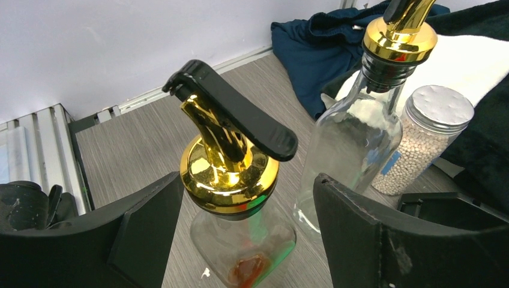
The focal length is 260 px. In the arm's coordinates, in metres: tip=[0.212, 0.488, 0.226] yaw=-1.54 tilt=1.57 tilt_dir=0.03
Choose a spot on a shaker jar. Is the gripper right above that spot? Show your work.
Shaker jar: pixel (437, 115)
Spot straight below the gripper: (254, 273)
Offset right in the picture ≈ 0.181 m
Offset up in the picture ≈ 0.100 m
Picture right, in the arm's axes = (cos(yaw), sin(yaw)) = (cos(-1.54), sin(-1.54)) = (0.031, -1.000)
Picture up, in the arm's axes = (-sin(yaw), cos(yaw)) = (1.000, 0.031)
Move = offset right * picture right + offset up * picture up = 0.181 * (0.031, -1.000) + 0.100 * (1.000, 0.031) = (0.106, -0.178) m
Goal = tip + move = (0.212, 0.488) + (0.106, -0.178) = (0.318, 0.310) m
Distance to move = sqrt(0.106^2 + (-0.178)^2) = 0.207 m
Lined up (within 0.02 m)? 0.207 >= 0.02, so no
